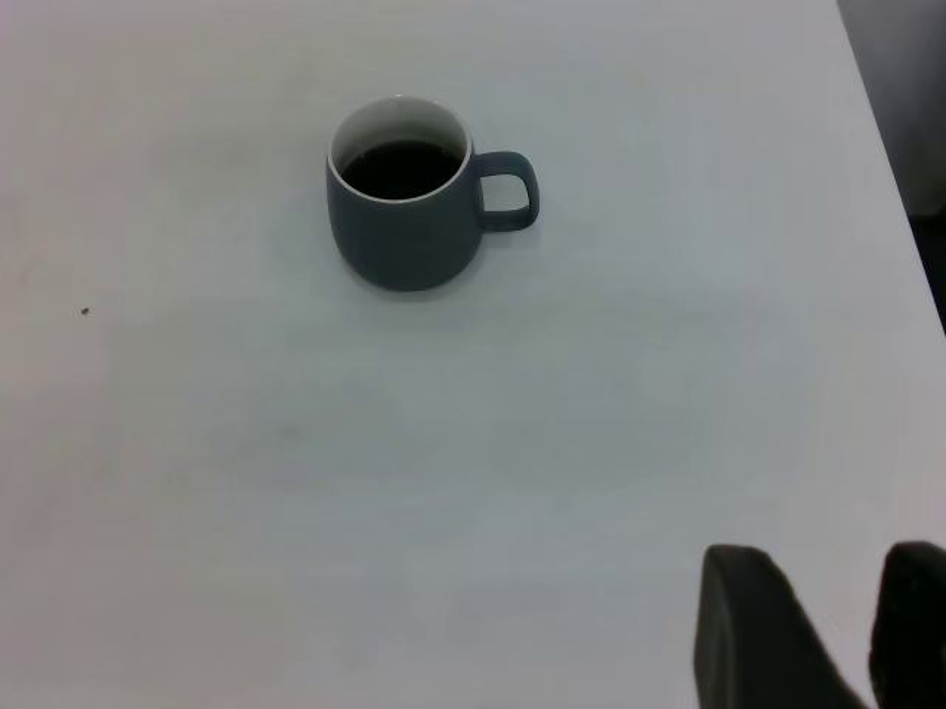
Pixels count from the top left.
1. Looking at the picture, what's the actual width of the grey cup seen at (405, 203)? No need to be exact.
Approximately 10cm.
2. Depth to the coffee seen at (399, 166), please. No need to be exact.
Approximately 57cm.
